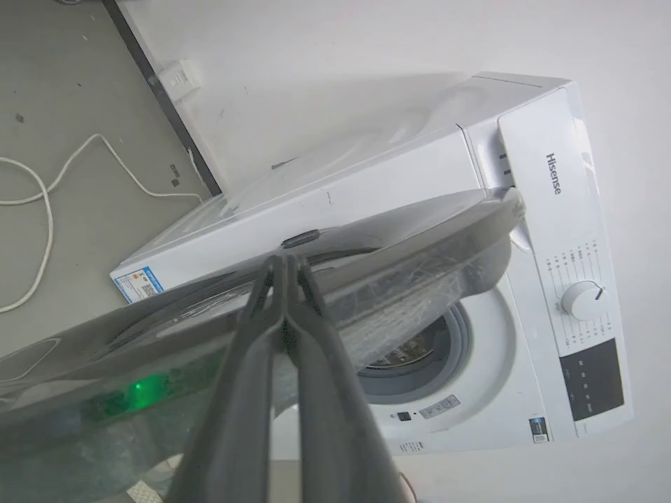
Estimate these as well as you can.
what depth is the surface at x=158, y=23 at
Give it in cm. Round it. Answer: The depth is 100 cm.
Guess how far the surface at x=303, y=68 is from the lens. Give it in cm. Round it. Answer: Close to 97 cm.
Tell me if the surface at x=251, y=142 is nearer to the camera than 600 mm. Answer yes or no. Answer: No
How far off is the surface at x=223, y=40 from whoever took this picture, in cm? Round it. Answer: Estimated at 98 cm.
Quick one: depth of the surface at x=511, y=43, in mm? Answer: About 869 mm from the camera.
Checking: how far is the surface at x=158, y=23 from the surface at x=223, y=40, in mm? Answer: Straight line: 246 mm.
